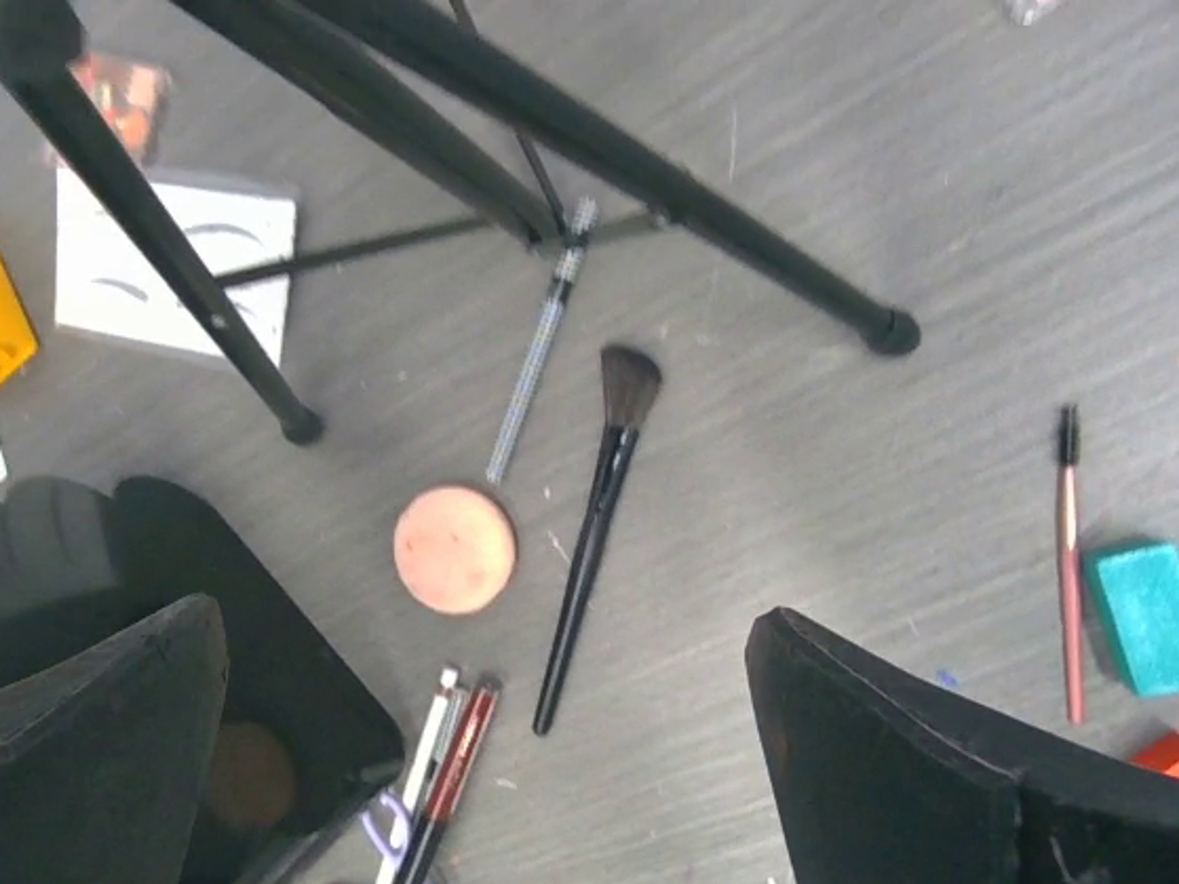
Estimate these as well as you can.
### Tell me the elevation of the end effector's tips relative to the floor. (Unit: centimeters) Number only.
25.4

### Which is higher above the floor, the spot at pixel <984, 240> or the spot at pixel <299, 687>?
spot at pixel <299, 687>

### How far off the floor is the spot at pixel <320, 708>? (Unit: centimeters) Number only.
2.7

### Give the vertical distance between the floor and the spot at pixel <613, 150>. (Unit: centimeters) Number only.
16.3

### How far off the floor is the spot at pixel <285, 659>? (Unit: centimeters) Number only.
2.4

